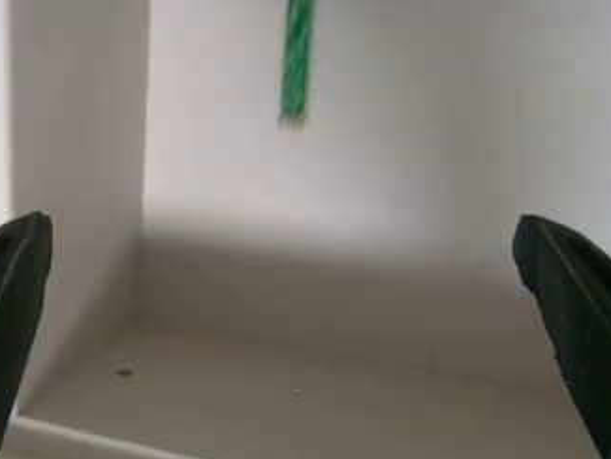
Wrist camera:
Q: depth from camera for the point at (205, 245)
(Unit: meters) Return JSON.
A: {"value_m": 0.397}
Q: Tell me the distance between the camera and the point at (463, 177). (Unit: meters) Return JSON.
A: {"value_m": 0.361}
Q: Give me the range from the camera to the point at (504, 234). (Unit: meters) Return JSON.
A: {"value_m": 0.363}
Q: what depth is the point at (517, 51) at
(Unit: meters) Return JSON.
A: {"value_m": 0.342}
